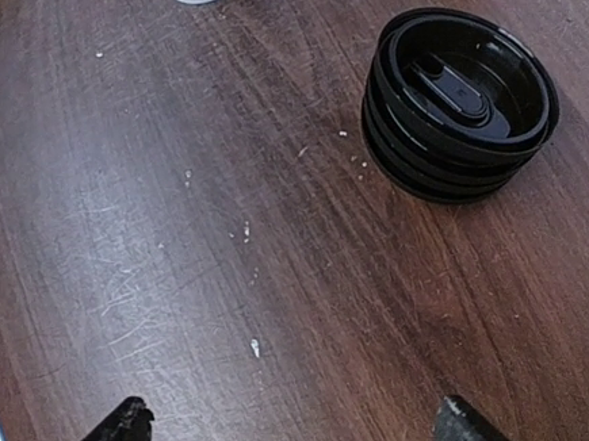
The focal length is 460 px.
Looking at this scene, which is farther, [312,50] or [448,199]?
[312,50]

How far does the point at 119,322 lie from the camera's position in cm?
24.1

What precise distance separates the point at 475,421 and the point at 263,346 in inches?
6.29

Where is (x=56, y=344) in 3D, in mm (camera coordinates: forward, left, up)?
(243, 141, -76)

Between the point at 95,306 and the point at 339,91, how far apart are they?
188 millimetres

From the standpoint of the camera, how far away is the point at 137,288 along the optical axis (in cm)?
24.5

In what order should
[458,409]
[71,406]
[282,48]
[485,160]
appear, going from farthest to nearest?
[282,48]
[71,406]
[485,160]
[458,409]

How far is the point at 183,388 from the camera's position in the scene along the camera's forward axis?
22.9cm

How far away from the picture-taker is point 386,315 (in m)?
0.23

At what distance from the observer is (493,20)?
25.8 centimetres

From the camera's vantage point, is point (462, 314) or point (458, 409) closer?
point (458, 409)

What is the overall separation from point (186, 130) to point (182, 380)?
14.3 centimetres

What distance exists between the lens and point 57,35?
11.79 inches

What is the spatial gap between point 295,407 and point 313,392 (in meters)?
0.01

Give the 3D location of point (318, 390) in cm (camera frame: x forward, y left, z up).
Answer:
(22.1, -1.2, -8.6)

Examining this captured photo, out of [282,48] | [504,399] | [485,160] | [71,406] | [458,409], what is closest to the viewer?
[458,409]

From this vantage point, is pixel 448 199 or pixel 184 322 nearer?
pixel 448 199

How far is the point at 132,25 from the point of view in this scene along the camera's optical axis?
0.29m

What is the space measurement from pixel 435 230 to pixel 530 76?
9.2 cm

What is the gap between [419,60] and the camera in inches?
8.01

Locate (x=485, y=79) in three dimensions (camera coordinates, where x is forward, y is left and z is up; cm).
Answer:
(21.4, -9.8, 7.1)

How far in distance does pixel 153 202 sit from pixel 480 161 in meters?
0.18

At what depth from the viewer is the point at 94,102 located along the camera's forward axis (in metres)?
0.28
